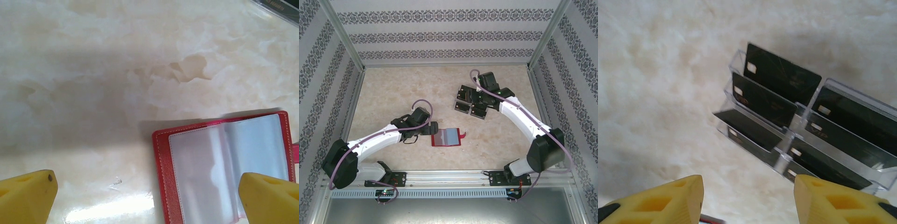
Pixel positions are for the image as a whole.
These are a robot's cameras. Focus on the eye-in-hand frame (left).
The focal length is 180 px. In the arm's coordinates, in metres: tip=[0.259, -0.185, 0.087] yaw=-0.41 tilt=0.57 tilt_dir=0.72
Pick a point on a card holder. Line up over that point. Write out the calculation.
Card holder: at (224, 168)
Going straight down, the gripper lands at: (126, 155)
Gap right in the image ~ 0.101 m
Gap up in the image ~ -0.016 m
Image right, in the arm's axes = (cos(yaw), sin(yaw)) = (cos(-0.41), sin(-0.41)) = (0.917, -0.399)
Image up, in the arm's axes = (-sin(yaw), cos(yaw)) = (0.399, 0.917)
Move = gap right * image right + gap up * image up = 0.101 * (0.917, -0.399) + (-0.016) * (0.399, 0.917) = (0.086, -0.055) m
Goal = tip + move = (0.259, -0.185) + (0.086, -0.055) = (0.345, -0.240) m
Length of the move = sqrt(0.086**2 + (-0.055)**2) = 0.102 m
Lined up to begin with (within 0.02 m)? 0.102 >= 0.02, so no
